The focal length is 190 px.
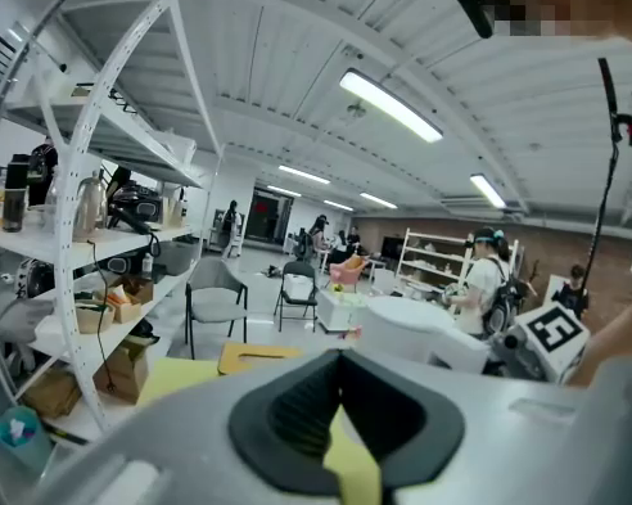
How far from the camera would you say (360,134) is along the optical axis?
9.048ft

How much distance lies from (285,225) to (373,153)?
278.8 centimetres

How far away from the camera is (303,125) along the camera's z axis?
2808mm

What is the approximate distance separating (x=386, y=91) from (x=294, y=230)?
3921 millimetres

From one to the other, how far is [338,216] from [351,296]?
3.046 m

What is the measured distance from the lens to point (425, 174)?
11.121ft

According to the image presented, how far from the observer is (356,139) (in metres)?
2.960

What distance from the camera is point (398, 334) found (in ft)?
0.701

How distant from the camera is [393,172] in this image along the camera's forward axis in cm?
351.8

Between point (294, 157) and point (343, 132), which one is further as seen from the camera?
point (294, 157)

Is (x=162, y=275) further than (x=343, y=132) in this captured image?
No

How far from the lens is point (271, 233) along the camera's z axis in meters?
5.030

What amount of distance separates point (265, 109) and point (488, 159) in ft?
10.656

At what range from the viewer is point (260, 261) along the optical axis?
507.7cm

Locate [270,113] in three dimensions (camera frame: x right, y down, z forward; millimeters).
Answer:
(-737, -2131, 2614)

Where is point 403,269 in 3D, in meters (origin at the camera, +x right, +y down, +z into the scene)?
(2.610, 0.496, 5.386)

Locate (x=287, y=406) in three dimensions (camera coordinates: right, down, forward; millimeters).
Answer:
(-13, 64, 68)

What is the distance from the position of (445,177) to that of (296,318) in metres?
3.765

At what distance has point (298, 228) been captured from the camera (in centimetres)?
501.3

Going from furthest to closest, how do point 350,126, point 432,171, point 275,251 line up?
point 275,251 → point 432,171 → point 350,126

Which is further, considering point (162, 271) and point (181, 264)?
point (181, 264)

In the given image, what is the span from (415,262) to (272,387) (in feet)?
18.194

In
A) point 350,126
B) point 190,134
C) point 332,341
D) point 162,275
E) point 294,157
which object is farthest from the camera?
point 294,157
